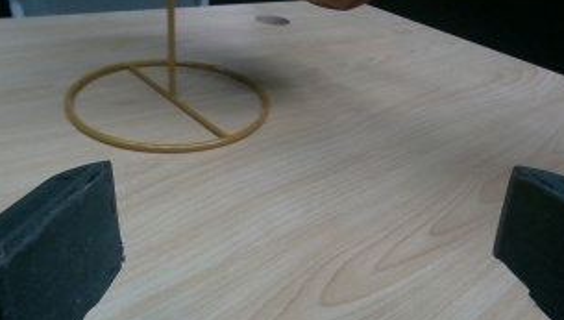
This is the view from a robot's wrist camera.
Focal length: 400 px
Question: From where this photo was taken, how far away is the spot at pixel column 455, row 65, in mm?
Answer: 512 millimeters, roughly.

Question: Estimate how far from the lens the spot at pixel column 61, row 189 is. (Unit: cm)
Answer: It's 7.2 centimeters away.

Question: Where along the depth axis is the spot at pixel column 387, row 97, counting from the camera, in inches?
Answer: Around 15.7 inches.

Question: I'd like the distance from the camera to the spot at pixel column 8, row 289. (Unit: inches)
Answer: Estimated at 2.2 inches.

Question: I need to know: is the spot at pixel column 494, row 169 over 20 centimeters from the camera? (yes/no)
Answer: Yes.

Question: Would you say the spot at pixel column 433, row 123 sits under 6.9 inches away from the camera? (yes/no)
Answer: No.

